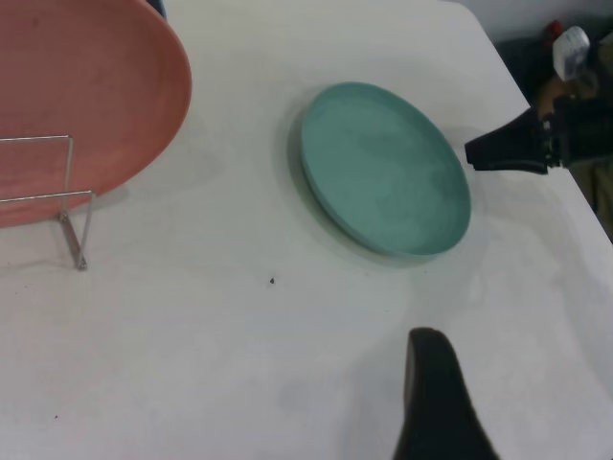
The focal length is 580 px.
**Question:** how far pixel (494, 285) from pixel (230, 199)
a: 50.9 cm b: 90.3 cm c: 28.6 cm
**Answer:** c

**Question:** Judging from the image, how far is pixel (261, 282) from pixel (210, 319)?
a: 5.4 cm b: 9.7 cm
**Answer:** a

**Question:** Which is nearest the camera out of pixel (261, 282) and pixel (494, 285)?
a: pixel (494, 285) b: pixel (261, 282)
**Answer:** b

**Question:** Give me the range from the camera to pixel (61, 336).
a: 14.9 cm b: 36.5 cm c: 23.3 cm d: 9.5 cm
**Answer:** b

